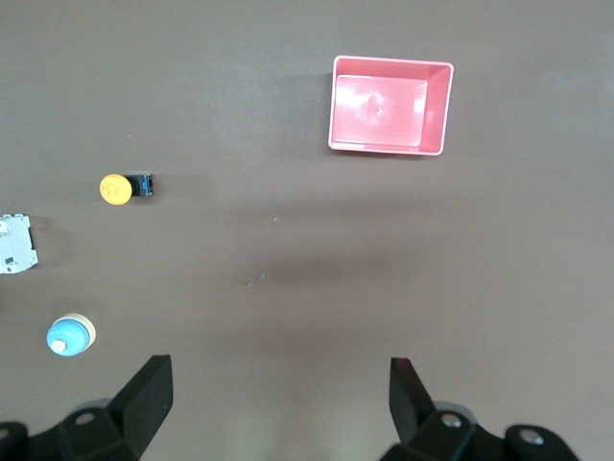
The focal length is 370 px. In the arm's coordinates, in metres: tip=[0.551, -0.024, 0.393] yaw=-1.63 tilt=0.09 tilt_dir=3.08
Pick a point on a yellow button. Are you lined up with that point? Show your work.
Yellow button: at (116, 189)
Where the gripper would land: (299, 217)
Gap right in the image ~ -0.228 m
Gap up in the image ~ 0.051 m
Image right, in the arm's axes = (cos(yaw), sin(yaw)) = (cos(-1.63), sin(-1.63)) = (-0.059, -0.998)
Image up, in the arm's axes = (-sin(yaw), cos(yaw)) = (0.998, -0.059)
Move = gap right * image right + gap up * image up = -0.228 * (-0.059, -0.998) + 0.051 * (0.998, -0.059) = (0.064, 0.225) m
Goal = tip + move = (0.551, -0.024) + (0.064, 0.225) = (0.615, 0.201) m
Length of the move = sqrt(0.064**2 + 0.225**2) = 0.234 m
Lined up (within 0.02 m)? 0.234 >= 0.02, so no
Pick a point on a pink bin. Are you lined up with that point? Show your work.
Pink bin: at (389, 106)
Where the gripper would land: (299, 217)
Gap right in the image ~ 0.127 m
Gap up in the image ~ 0.157 m
Image right, in the arm's axes = (cos(yaw), sin(yaw)) = (cos(-1.63), sin(-1.63)) = (-0.059, -0.998)
Image up, in the arm's axes = (-sin(yaw), cos(yaw)) = (0.998, -0.059)
Move = gap right * image right + gap up * image up = 0.127 * (-0.059, -0.998) + 0.157 * (0.998, -0.059) = (0.149, -0.136) m
Goal = tip + move = (0.551, -0.024) + (0.149, -0.136) = (0.700, -0.160) m
Length of the move = sqrt(0.149**2 + (-0.136)**2) = 0.202 m
Lined up (within 0.02 m)? 0.202 >= 0.02, so no
